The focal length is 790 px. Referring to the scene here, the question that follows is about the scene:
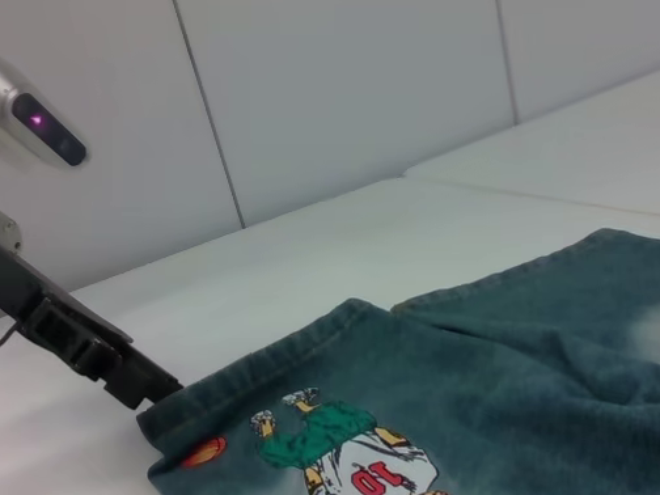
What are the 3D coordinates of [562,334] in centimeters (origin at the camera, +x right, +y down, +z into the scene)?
(12.2, 4.6, 41.3)

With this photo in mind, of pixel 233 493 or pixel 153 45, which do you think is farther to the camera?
pixel 153 45

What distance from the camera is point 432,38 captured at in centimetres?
97.4

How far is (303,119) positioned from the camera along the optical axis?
3.068 ft

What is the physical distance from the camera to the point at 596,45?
3.508 ft

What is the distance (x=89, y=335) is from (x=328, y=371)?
0.466 feet

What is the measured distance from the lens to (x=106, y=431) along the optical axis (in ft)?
1.691

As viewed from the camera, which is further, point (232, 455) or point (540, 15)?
point (540, 15)

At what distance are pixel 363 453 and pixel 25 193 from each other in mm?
576

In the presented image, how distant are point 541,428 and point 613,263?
0.716 ft

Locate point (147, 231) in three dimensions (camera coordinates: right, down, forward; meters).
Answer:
(-0.205, -0.018, 0.897)

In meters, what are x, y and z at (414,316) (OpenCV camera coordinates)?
(0.056, 0.045, 0.520)

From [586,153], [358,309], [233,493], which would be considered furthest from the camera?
[586,153]

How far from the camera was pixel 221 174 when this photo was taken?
0.914m

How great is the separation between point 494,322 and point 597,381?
4.13 inches

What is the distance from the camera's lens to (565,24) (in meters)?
1.042

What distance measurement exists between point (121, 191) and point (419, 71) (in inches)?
15.19

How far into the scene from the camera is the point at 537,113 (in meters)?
1.059

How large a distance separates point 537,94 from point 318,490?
794mm

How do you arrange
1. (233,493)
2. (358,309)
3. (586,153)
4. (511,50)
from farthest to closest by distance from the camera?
(511,50) → (586,153) → (358,309) → (233,493)

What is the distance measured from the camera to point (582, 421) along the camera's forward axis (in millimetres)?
346

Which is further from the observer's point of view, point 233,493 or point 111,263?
point 111,263

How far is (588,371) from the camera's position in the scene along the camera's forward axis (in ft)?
1.242
